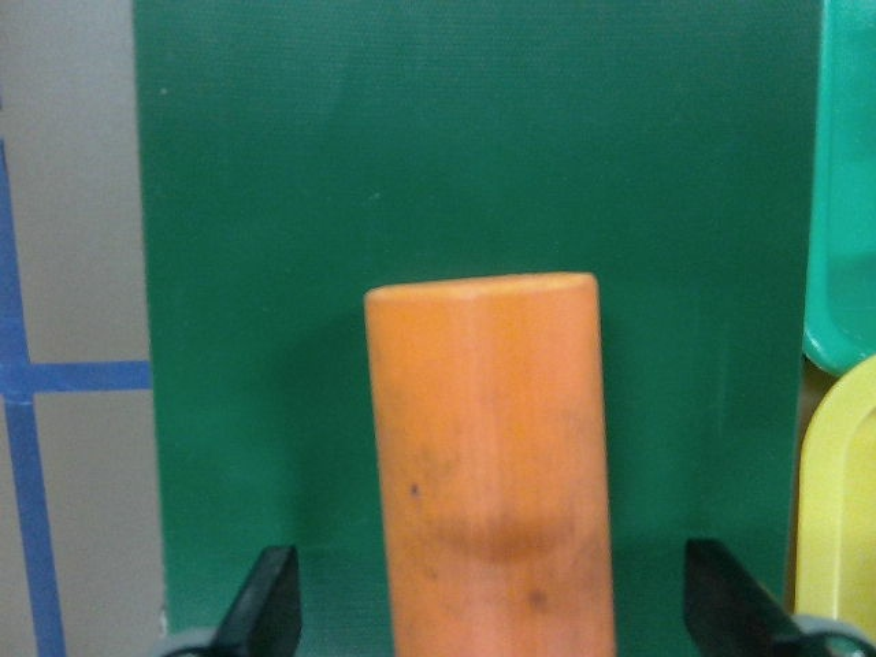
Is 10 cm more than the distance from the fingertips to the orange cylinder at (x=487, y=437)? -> Yep
